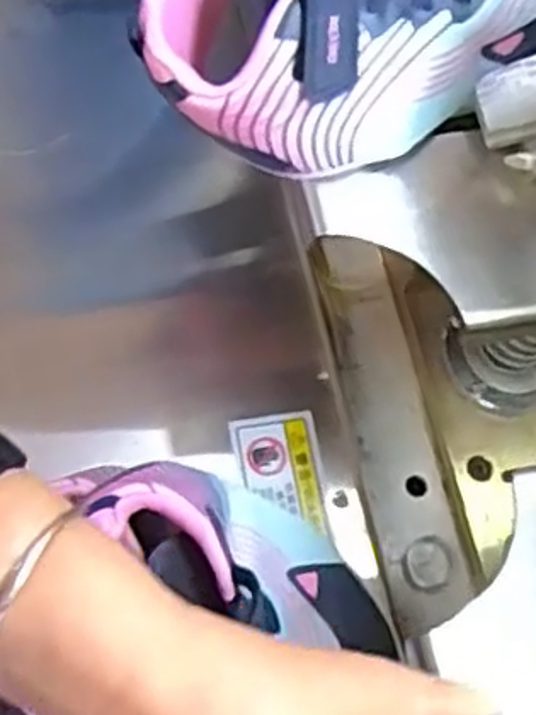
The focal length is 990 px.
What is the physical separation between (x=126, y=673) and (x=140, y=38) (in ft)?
0.87

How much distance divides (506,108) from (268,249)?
1.308 ft

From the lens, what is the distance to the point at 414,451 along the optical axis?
23.90 inches

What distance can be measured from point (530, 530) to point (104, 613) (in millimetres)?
181

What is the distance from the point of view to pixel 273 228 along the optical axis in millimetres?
833

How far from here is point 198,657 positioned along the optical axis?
0.31m

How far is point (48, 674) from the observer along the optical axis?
0.32m

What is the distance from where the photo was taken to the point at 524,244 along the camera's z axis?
0.46 m

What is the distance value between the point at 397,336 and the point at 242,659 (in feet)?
1.14

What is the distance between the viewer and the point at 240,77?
41.5 centimetres

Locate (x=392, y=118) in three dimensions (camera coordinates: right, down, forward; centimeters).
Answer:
(5.4, -10.5, 43.0)

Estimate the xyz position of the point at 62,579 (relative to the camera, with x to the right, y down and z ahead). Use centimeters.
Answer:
(-6.6, 7.0, 31.4)

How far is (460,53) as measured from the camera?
42.8 centimetres

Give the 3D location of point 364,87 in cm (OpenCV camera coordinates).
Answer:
(4.1, -11.7, 42.3)

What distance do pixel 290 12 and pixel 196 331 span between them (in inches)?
18.75

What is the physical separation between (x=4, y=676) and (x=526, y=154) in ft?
1.01

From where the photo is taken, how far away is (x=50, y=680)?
0.32 metres

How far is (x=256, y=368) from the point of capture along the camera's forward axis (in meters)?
0.84
